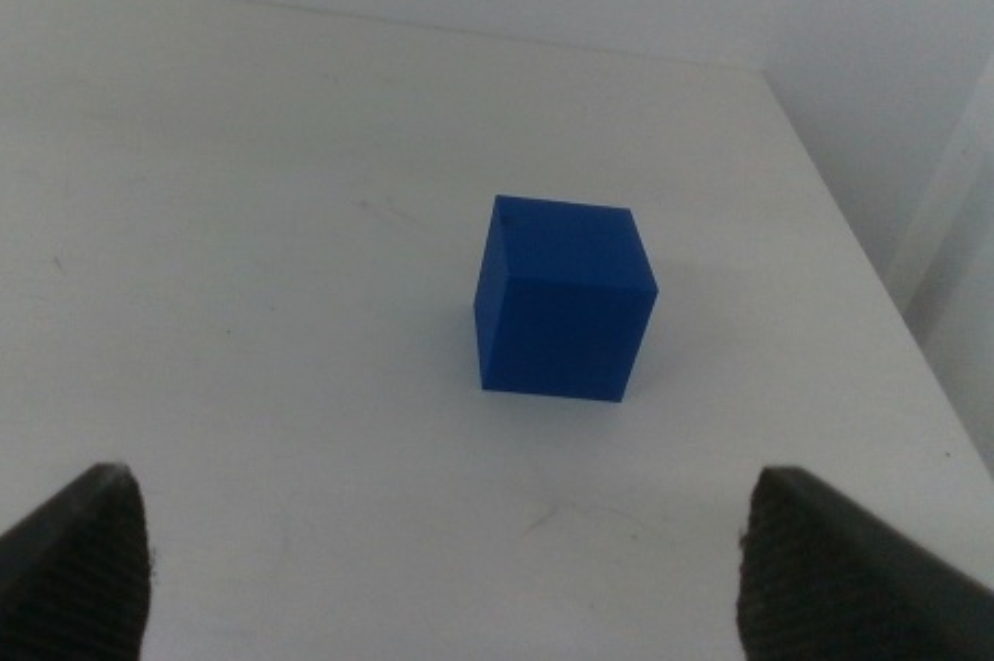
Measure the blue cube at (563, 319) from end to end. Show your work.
Physical size ≈ 7.0 cm
Endpoints: (556, 395), (575, 203)
Size in pixels = √((575 - 556)² + (395 - 203)²) = 193 px
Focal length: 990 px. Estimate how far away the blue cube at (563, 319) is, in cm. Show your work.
Depth = focal length · physical size / size in pixels = 990 · 7.0 / 193 = 35.9 cm
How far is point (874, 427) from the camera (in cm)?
37.0
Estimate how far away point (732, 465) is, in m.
0.34
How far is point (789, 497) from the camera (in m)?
0.11
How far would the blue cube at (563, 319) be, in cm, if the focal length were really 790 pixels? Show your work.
Depth = focal length · physical size / size in pixels = 790 · 7.0 / 193 = 28.7 cm
